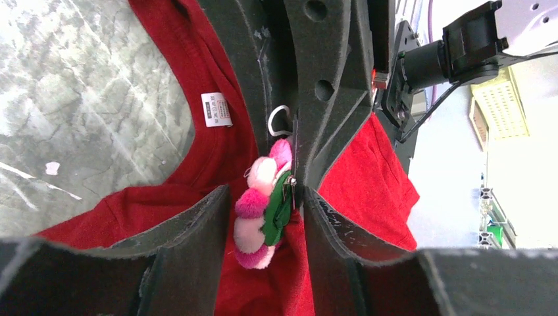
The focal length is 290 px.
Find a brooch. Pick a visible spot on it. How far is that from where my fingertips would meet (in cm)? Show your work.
Where the fingertips would meet: pixel (266, 193), depth ≈ 14.9 cm
Brooch: pixel (260, 204), depth ≈ 12.6 cm
Ahead = object depth - fingertip depth = 12.6 - 14.9 = -2.3 cm
Right of the fingertips ≈ -0.2 cm
Down from the fingertips ≈ 0.2 cm
Distance = √(ahead² + right² + down²) = √((-2.3)² + (-0.2)² + 0.2²) = 2.3 cm
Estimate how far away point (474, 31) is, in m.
0.345
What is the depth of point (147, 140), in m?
0.187
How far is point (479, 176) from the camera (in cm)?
71.5
